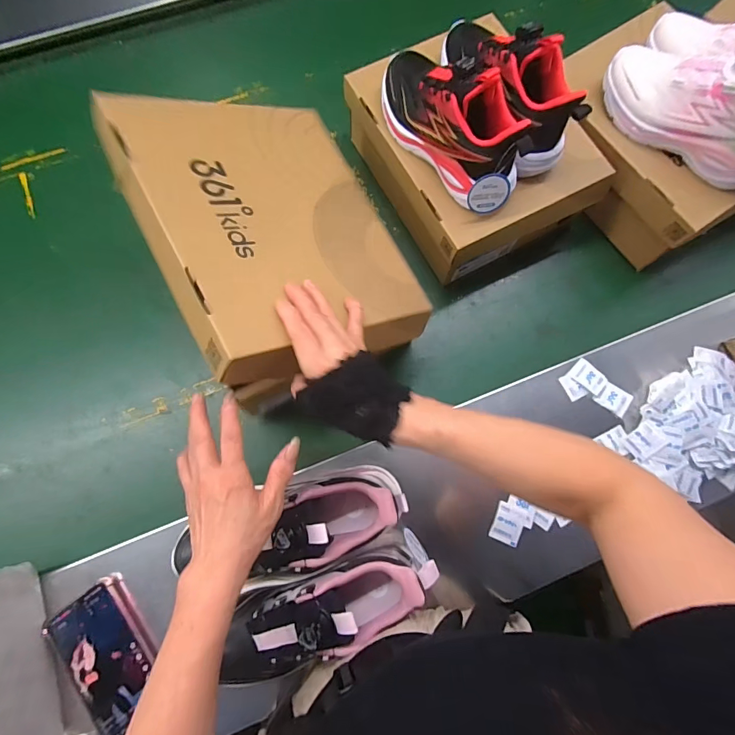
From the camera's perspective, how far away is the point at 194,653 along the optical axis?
0.293m

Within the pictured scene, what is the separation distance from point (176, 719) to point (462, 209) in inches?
21.82

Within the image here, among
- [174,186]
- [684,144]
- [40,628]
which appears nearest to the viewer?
[174,186]

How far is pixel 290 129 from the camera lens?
49.2 cm

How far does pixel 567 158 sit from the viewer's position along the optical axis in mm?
528

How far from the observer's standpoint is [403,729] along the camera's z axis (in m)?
0.225

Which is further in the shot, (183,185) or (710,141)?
(710,141)

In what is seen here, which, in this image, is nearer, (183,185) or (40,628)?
(183,185)

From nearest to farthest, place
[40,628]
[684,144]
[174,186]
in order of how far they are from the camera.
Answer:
1. [174,186]
2. [40,628]
3. [684,144]

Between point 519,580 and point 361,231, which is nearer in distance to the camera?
point 361,231

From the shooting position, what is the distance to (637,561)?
9.67 inches

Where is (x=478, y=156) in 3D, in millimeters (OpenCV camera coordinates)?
(122, -231, 443)

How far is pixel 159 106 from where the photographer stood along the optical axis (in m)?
0.421

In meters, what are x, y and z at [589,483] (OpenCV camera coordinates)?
(0.165, 0.086, 0.302)

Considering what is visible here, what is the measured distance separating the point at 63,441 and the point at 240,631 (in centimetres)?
35.9

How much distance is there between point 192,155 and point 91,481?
427mm

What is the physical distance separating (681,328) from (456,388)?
1.429 ft

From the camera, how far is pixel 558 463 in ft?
1.035

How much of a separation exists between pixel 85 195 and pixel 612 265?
2.767ft

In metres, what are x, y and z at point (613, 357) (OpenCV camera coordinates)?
(0.489, -0.020, 0.806)

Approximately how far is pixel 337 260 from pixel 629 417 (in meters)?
0.439

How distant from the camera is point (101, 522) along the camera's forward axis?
531mm

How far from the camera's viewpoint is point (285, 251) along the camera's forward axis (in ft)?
1.325
